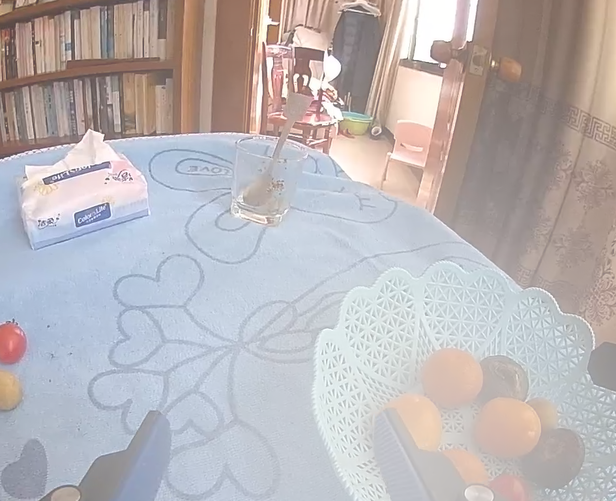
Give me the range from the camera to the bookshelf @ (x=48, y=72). About 108.1 centimetres
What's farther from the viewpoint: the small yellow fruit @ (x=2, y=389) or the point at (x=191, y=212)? The point at (x=191, y=212)
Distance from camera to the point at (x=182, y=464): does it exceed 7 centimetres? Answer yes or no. Yes
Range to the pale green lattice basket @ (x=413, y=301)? About 26.4 centimetres
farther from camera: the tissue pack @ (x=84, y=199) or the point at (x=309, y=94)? The point at (x=309, y=94)
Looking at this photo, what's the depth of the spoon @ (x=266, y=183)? About 38.1 centimetres
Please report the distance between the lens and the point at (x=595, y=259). About 78.5 centimetres
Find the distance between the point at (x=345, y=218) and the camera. About 42.4 centimetres
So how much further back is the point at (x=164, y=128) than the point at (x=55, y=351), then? About 98.1 centimetres
